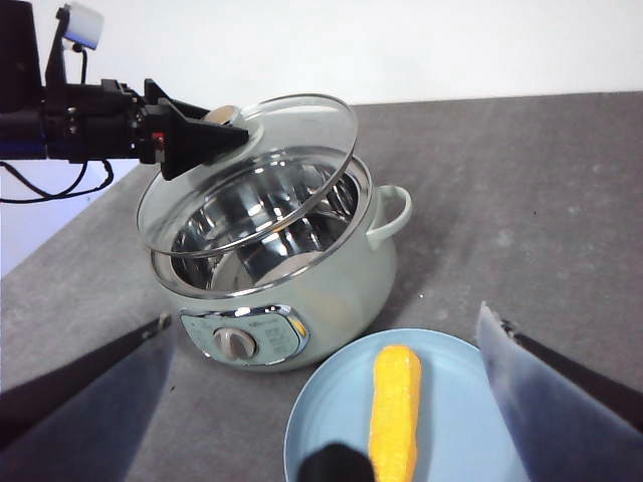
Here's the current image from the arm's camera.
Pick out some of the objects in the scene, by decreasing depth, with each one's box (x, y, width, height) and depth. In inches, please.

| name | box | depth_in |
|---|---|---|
| yellow corn cob | [369, 345, 52, 137] | 15.3 |
| light blue plate | [284, 328, 244, 154] | 14.5 |

